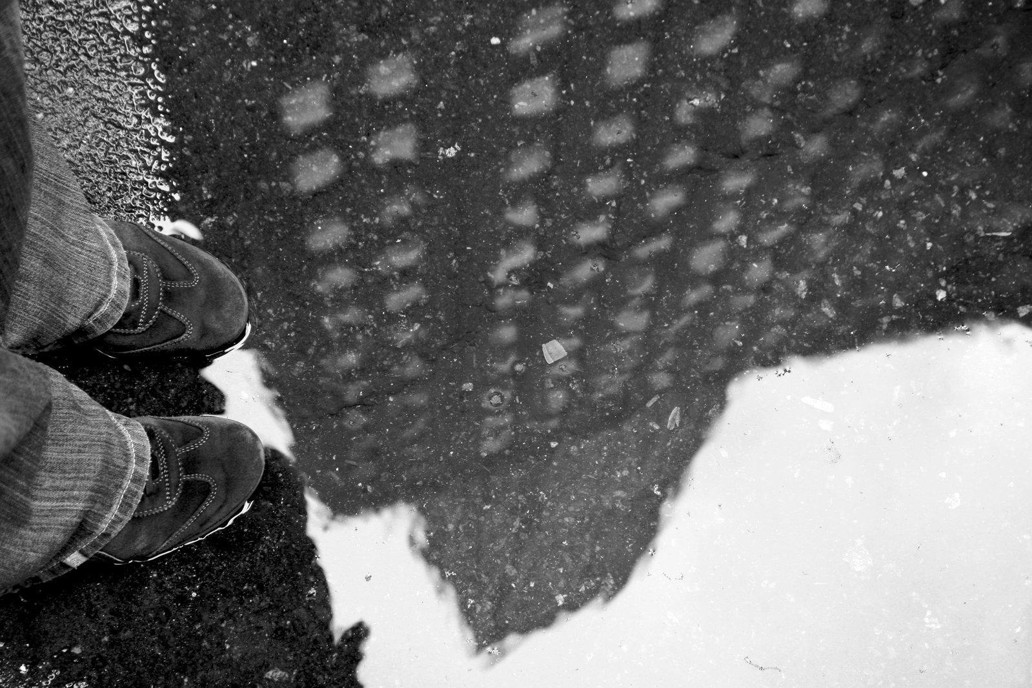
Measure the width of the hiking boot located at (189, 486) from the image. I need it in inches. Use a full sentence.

For the hiking boot located at (189, 486), the width is 4.3 inches.

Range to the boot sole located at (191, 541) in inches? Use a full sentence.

The depth of the boot sole located at (191, 541) is 24.3 inches.

